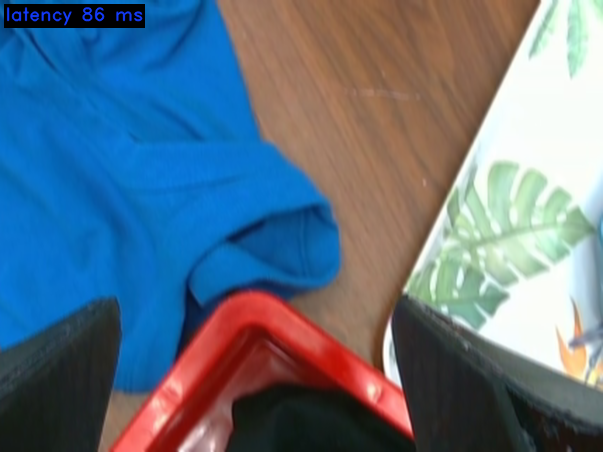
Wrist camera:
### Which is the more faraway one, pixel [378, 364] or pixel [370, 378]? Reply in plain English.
Pixel [378, 364] is the more distant one.

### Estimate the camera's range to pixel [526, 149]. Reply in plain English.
32.4 cm, roughly.

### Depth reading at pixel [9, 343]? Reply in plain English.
I'd estimate 28.8 cm.

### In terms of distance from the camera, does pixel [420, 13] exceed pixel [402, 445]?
yes

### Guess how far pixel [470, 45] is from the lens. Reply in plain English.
34.2 cm from the camera.

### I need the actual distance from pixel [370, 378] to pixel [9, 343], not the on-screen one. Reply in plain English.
Somewhere around 19.8 cm.

